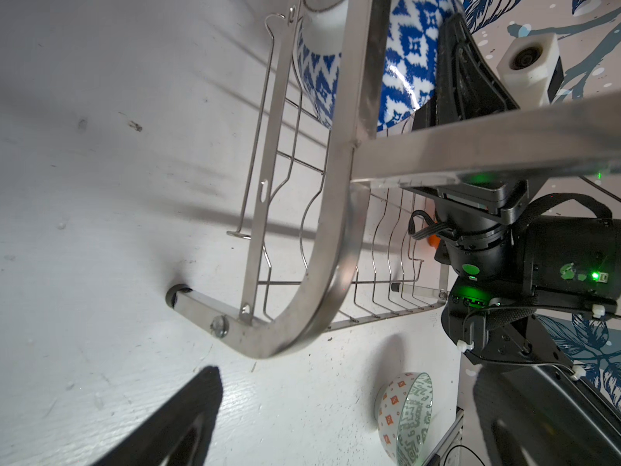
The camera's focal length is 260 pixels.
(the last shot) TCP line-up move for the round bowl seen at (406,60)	right 0.03 m, up 0.10 m
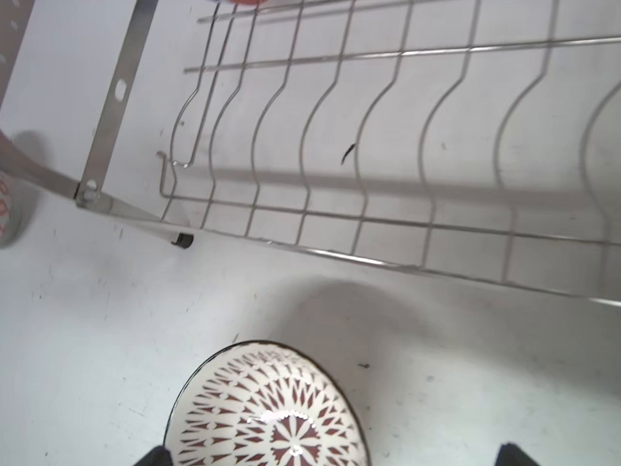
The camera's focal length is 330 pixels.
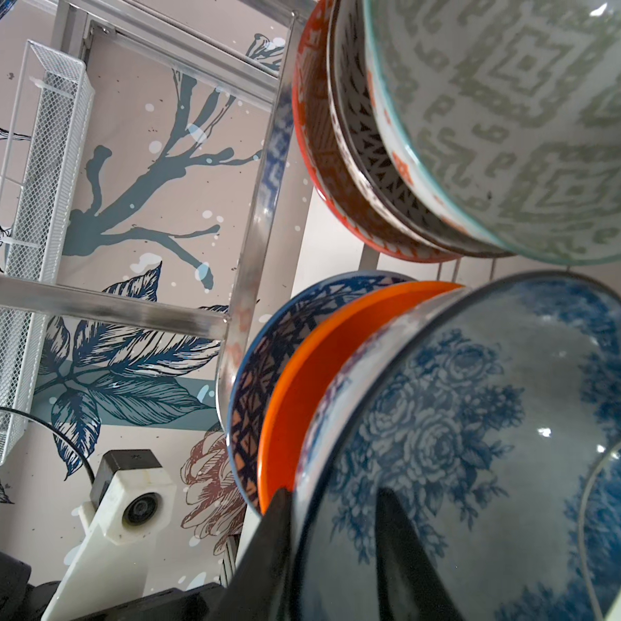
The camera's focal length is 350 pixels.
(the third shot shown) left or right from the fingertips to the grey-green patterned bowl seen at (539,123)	right
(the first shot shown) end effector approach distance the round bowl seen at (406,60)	0.10 m
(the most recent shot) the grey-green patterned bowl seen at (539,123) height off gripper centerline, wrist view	up 0.09 m
